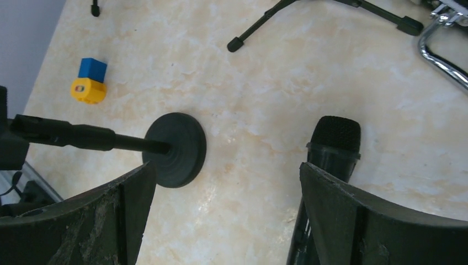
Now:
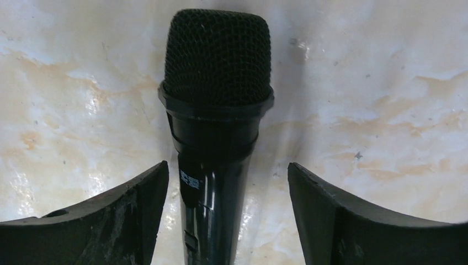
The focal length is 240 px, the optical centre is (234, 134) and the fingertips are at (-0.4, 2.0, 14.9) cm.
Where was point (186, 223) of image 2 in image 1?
[299, 223]
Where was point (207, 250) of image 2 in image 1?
[307, 243]
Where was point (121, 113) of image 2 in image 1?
[278, 162]
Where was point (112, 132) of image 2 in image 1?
[269, 171]
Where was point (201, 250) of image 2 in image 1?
[304, 243]
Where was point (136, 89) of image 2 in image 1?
[289, 152]
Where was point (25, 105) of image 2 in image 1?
[236, 151]
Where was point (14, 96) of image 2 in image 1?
[234, 146]
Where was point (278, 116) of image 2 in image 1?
[368, 180]
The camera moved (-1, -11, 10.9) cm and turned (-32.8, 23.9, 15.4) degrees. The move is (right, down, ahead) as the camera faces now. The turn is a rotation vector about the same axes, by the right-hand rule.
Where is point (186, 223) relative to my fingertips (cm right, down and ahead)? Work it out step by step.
Same point in image 1: (299, 223)
Lens distortion: small
Without the rotation = (299, 223) rotated by (32.8, -23.9, -15.4) degrees = (197, 74)
Parallax in y = 74 − 223 = -149 px
Pixels from centre = 74 − 134 = -60 px
Depth = (focal length × move down − pixels from centre × move ahead) / parallax = (240 × (-11) − (-60) × 10.9) / (-149) = (-2640 − (-654)) / (-149) = -1986 / (-149) = 13.3 cm
Right of the camera = (x − centre x) × depth / focal length = (186 − 234) × 13.3 / 240 = -2.7 cm
Down from the camera = (y − centre y) × depth / focal length = (223 − 134) × 13.3 / 240 = 4.9 cm
From the fingertips = (right, down, depth) − fingertips = (-2.7, 4.9, 13.3) − (-0.4, 2.0, 14.9) = (-2.3, 2.9, -1.6) cm
If I closed now, would that point be between the fingertips? maybe
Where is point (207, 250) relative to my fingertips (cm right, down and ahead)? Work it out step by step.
Same point in image 1: (307, 243)
Lens distortion: small
Without the rotation = (307, 243) rotated by (32.8, -23.9, -15.4) degrees = (207, 89)
Parallax in y = 89 − 250 = -161 px
Pixels from centre = 89 − 134 = -45 px
Depth = (focal length × move down − pixels from centre × move ahead) / parallax = (240 × (-11) − (-45) × 10.9) / (-161) = (-2640 − (-490.5)) / (-161) = -2149.5 / (-161) = 13.4 cm
Right of the camera = (x − centre x) × depth / focal length = (207 − 234) × 13.4 / 240 = -1.5 cm
Down from the camera = (y − centre y) × depth / focal length = (250 − 134) × 13.4 / 240 = 6.5 cm
From the fingertips = (right, down, depth) − fingertips = (-1.5, 6.5, 13.4) − (-0.4, 2.0, 14.9) = (-1.1, 4.5, -1.5) cm
If I closed now, would that point be between the fingertips? maybe
